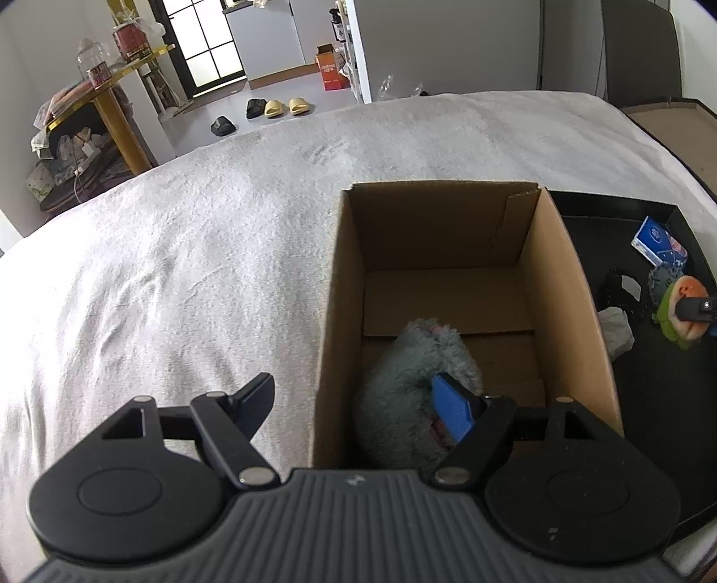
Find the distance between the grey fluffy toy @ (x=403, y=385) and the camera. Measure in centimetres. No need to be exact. 16
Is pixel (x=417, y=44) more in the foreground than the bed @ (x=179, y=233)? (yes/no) No
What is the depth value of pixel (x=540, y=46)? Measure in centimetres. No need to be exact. 104
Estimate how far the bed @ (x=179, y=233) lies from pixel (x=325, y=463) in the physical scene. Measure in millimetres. 393
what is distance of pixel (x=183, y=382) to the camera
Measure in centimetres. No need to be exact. 26
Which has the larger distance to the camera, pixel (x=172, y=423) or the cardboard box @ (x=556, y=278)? cardboard box @ (x=556, y=278)
